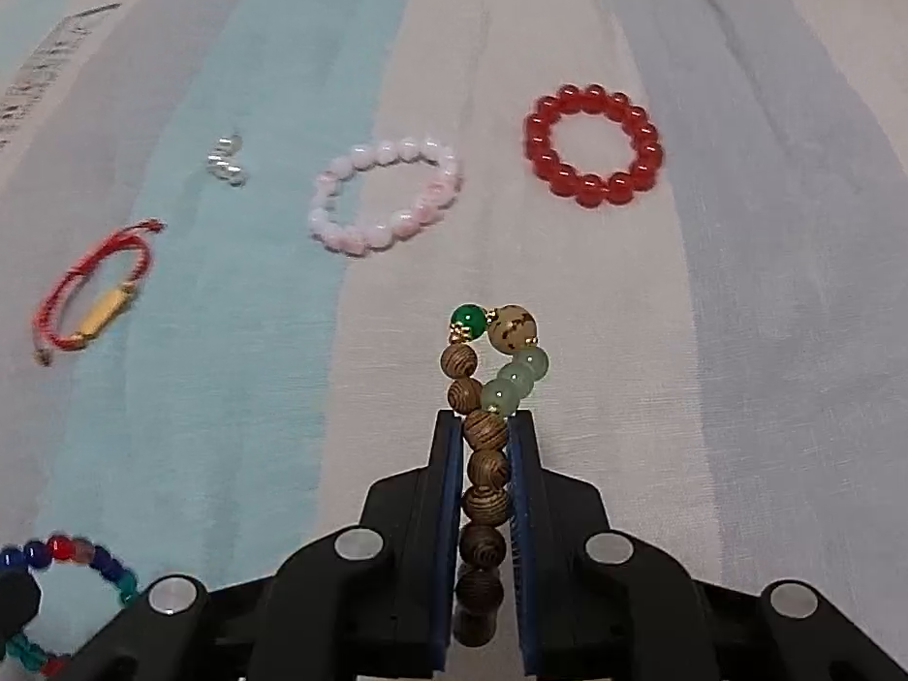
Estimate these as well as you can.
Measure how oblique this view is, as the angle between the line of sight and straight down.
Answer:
28°
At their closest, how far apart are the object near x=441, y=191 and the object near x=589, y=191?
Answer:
3.5 cm
